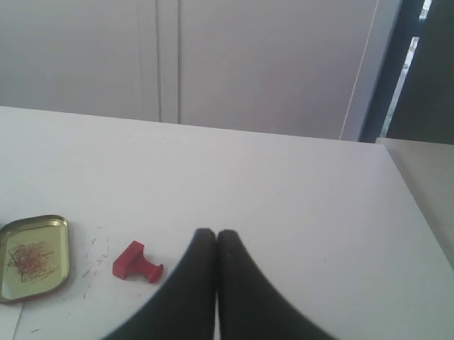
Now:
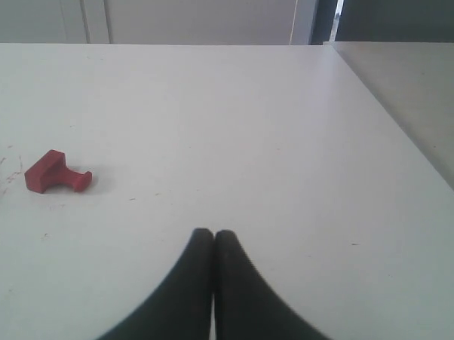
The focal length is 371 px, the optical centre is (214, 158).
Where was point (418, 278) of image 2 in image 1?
out of view
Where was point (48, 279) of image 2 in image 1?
out of view
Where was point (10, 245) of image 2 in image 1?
[98, 328]
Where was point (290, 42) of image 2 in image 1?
[343, 122]
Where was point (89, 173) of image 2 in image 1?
[162, 266]
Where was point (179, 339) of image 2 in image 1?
on the gripper
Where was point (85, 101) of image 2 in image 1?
[159, 186]
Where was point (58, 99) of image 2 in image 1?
[138, 182]
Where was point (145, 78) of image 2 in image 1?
[210, 165]
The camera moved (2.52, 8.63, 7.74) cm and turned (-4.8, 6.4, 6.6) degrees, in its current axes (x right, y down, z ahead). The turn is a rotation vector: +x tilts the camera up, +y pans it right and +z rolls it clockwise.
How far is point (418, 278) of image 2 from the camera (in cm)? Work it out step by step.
Match in image 1: out of view, so can't triangulate
Estimated depth ~ 29.0 cm
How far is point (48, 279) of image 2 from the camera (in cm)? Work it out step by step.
Match in image 1: out of view, so can't triangulate
Estimated depth ~ 28.3 cm
